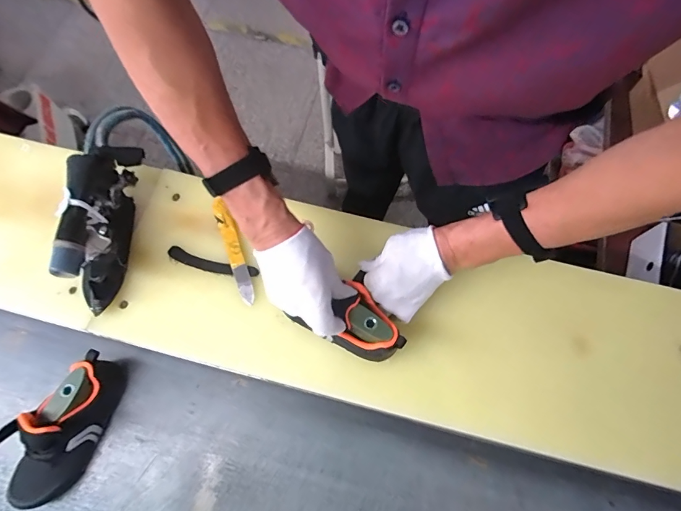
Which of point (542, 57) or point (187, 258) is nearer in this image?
point (542, 57)

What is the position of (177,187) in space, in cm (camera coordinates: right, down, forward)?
(-25.7, -10.6, 62.1)

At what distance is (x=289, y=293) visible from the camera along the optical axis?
446mm

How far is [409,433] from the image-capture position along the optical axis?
0.55m

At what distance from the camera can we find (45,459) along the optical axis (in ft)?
1.66

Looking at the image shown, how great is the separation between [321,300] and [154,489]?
1.218 feet

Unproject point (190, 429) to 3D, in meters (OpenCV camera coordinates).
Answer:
(-0.212, 0.248, 0.549)

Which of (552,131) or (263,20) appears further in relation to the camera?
(263,20)

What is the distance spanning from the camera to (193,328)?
0.55 meters

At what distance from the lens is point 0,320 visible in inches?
24.26

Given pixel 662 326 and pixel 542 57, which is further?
pixel 662 326

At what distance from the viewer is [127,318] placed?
55.3 centimetres

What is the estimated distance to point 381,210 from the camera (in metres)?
1.06

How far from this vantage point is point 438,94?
34.7 cm

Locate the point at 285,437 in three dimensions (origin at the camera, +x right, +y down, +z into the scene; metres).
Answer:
(-0.078, 0.259, 0.547)

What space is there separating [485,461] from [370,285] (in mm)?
294

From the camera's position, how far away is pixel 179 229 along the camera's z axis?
60.4 cm

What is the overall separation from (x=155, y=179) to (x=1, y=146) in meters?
0.28

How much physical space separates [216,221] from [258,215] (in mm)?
225

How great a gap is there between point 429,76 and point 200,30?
0.21 metres

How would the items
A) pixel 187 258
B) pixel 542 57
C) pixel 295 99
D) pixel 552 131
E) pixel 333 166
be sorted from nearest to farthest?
pixel 542 57, pixel 552 131, pixel 187 258, pixel 333 166, pixel 295 99

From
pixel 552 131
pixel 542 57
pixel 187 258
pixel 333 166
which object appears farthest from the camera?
pixel 333 166

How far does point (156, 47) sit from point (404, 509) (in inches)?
23.50
